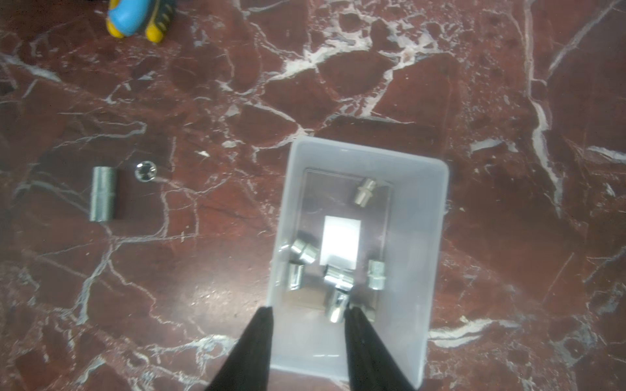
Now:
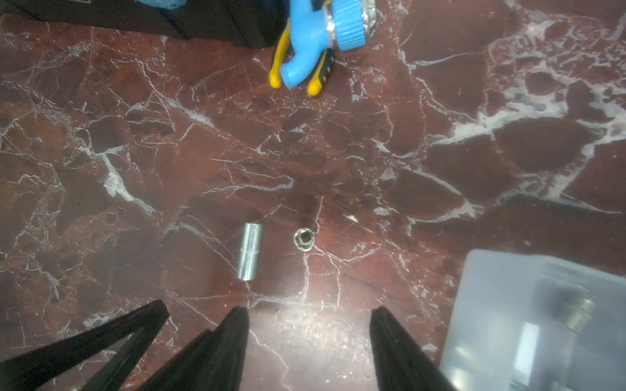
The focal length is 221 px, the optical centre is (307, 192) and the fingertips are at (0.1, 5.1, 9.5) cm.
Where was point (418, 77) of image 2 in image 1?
[252, 22]
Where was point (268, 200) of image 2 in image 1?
[122, 147]
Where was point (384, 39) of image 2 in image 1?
out of view
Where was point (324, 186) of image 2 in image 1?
[176, 127]
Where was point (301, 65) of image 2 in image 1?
[130, 10]
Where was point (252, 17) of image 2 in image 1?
out of view
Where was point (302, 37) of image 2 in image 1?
out of view
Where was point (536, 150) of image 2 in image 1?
[351, 78]
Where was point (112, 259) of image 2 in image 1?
out of view
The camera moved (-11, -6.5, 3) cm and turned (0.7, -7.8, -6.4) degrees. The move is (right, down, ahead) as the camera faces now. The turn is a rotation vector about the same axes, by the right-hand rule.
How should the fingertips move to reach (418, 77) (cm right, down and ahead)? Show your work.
In image 1: (252, 22)
Lens distortion: small
With the camera's turn undone = (252, 22) rotated by (-0.7, 7.8, 6.4) degrees = (302, 26)
Shift in x = 302 - 418 = -116 px
Pixels from centre = 302 - 307 = -5 px
Depth = (focal length × move right - pixels from centre × move ahead) / shift = (221 × (-11) - (-5) × 3) / (-116) = (-2431 - (-15)) / (-116) = -2416 / (-116) = 20.8 cm
Right of the camera ≈ 10.5 cm
Down from the camera ≈ -10.2 cm
Offset = (right, down, depth) - fingertips = (10.5, -10.2, 20.8) - (0.1, 5.1, 9.5) = (10.4, -15.3, 11.3) cm
Between the fingers? no
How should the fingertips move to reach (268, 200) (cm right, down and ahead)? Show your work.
In image 1: (122, 147)
Lens distortion: small
With the camera's turn undone = (122, 147) rotated by (-0.7, 7.8, 6.4) degrees = (174, 137)
Shift in x = 174 - 268 = -94 px
Pixels from centre = 174 - 307 = -133 px
Depth = (focal length × move right - pixels from centre × move ahead) / shift = (221 × (-11) - (-133) × 3) / (-94) = (-2431 - (-399)) / (-94) = -2032 / (-94) = 21.6 cm
Right of the camera = (x - centre x) × depth / focal length = (268 - 307) × 21.6 / 221 = -3.8 cm
Down from the camera = (y - centre y) × depth / focal length = (200 - 192) × 21.6 / 221 = 0.8 cm
Offset = (right, down, depth) - fingertips = (-3.8, 0.8, 21.6) - (0.1, 5.1, 9.5) = (-3.9, -4.3, 12.1) cm
Between the fingers? no
